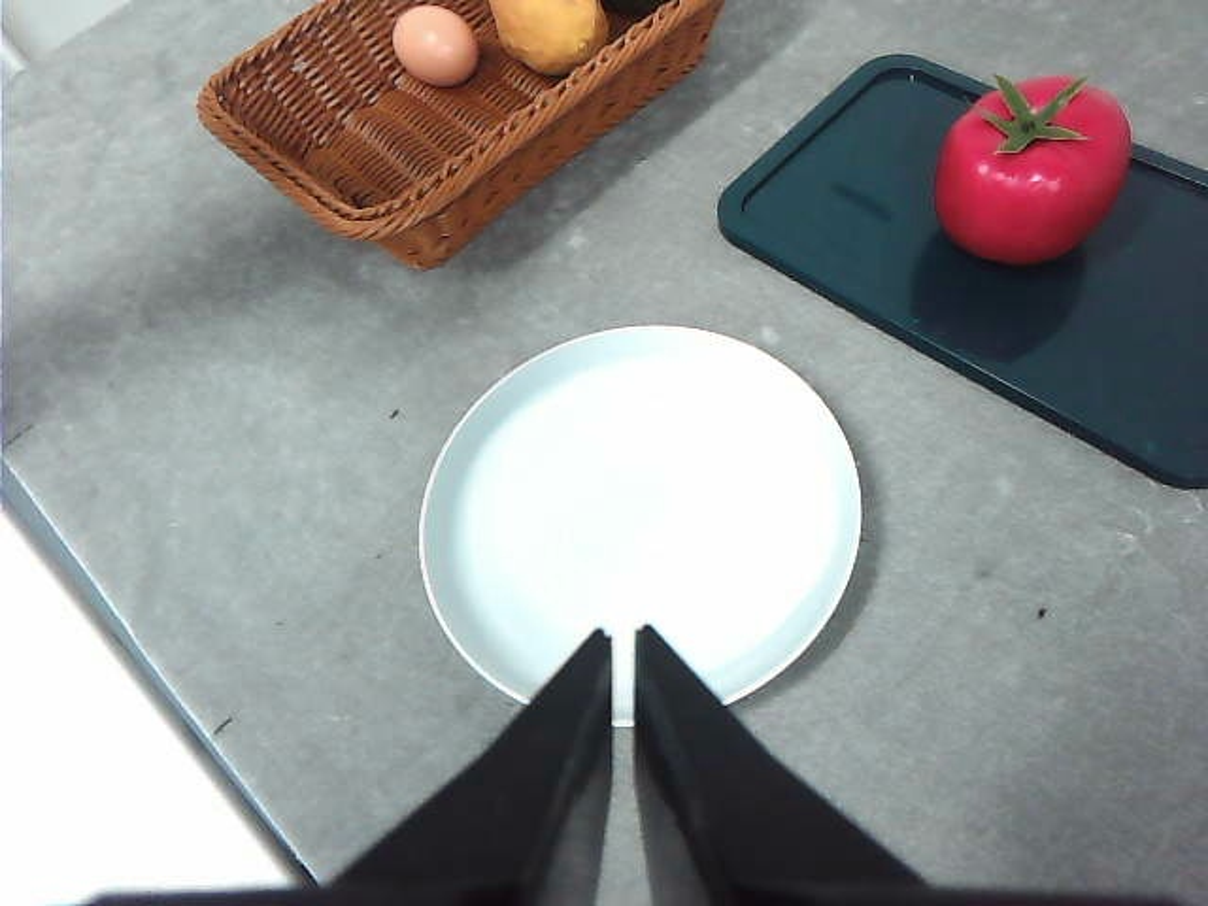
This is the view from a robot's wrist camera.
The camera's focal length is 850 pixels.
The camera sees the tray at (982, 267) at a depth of 16 inches.
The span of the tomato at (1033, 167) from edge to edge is 3 inches.
